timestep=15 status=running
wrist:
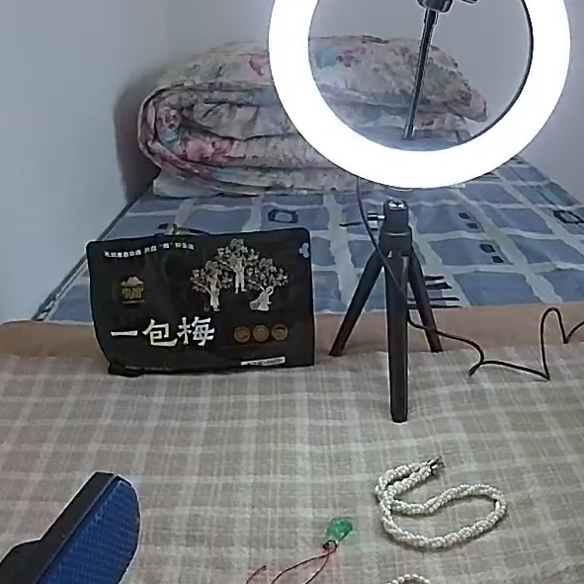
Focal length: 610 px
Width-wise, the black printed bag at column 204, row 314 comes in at 0.146 metres.
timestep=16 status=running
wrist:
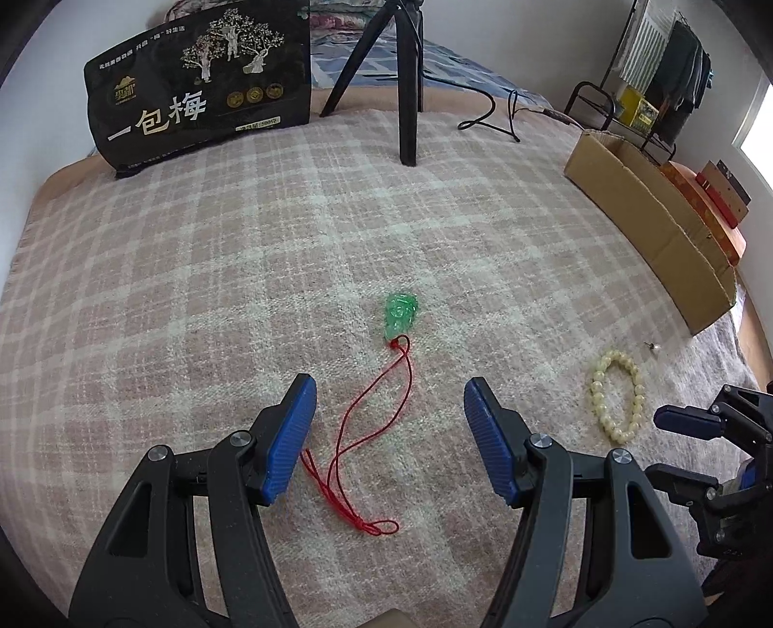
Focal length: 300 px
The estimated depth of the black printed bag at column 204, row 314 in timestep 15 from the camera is 0.606 metres.
